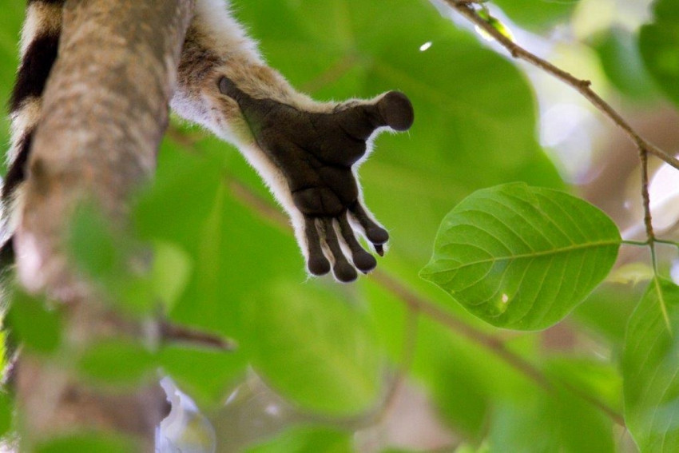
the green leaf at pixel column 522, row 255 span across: 6 cm
